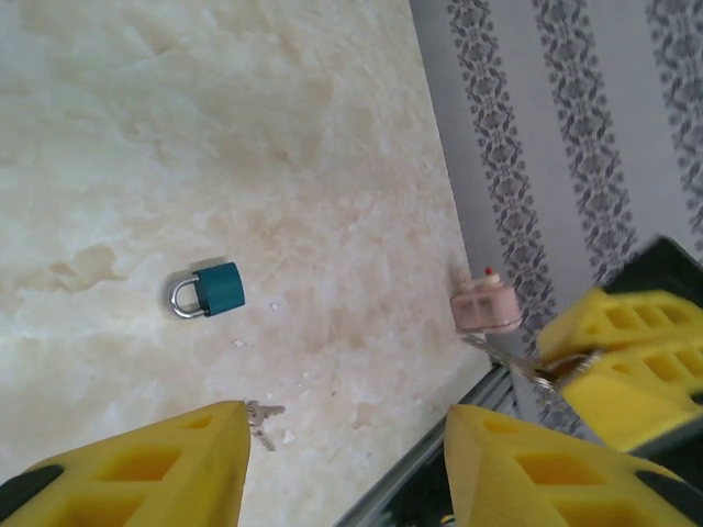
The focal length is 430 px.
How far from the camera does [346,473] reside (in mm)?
432

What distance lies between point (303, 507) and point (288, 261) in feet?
0.734

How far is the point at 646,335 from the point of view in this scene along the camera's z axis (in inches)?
5.94

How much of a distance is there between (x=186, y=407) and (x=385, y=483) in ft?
0.853

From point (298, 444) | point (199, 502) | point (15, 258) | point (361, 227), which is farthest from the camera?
point (361, 227)

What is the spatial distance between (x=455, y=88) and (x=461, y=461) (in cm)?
79.0

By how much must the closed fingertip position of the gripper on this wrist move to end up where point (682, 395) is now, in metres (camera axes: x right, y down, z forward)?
(0.107, 0.007, 0.042)

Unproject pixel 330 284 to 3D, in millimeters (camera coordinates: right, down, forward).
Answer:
(-15, 19, 460)

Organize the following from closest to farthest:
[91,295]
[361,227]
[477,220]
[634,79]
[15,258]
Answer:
[15,258] < [91,295] < [361,227] < [634,79] < [477,220]

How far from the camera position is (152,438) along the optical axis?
0.073 metres

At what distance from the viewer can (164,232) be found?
32.6cm

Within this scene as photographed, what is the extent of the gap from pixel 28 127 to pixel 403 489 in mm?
486

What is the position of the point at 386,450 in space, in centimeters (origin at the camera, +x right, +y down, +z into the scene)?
(4.7, 20.7, 48.6)

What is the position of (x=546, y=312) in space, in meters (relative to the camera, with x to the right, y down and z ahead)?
(0.348, 0.078, 0.740)

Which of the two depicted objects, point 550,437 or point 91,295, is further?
point 91,295

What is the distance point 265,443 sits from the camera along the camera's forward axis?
363 mm

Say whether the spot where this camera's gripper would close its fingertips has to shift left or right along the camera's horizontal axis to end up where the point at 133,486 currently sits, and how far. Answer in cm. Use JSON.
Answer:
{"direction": "left", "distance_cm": 3.0}

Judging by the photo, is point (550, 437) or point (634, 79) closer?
point (550, 437)

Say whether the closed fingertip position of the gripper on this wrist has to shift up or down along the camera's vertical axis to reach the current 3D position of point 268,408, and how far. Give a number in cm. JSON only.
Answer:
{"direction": "down", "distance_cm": 8.8}

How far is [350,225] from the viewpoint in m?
0.504

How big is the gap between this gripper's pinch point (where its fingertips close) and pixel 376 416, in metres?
0.412

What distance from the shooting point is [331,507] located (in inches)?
16.07

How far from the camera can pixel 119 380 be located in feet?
0.932

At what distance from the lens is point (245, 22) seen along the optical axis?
0.426 meters

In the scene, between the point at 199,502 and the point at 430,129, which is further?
the point at 430,129

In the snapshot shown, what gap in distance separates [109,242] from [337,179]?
270 millimetres

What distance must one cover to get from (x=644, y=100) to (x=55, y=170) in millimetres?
720
